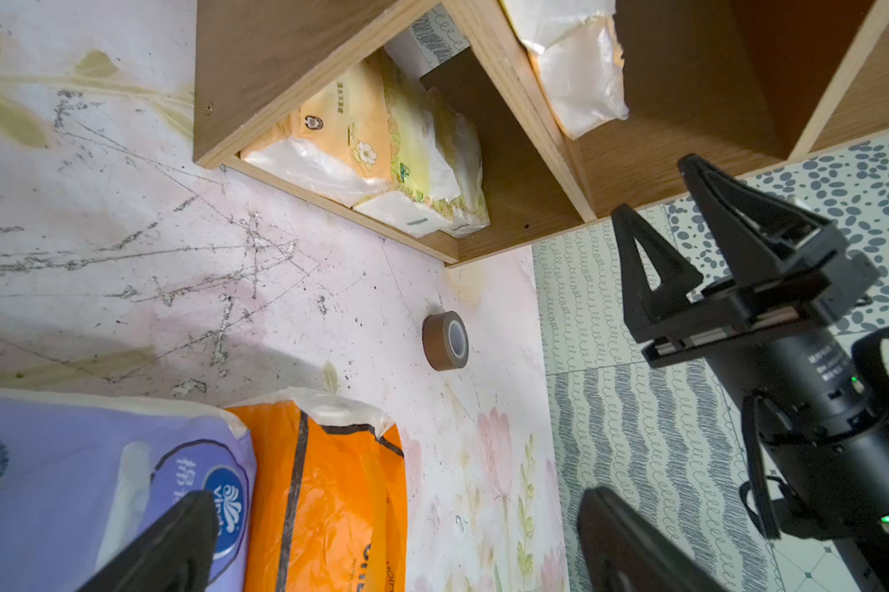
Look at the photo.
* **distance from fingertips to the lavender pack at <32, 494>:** 10.5 centimetres.
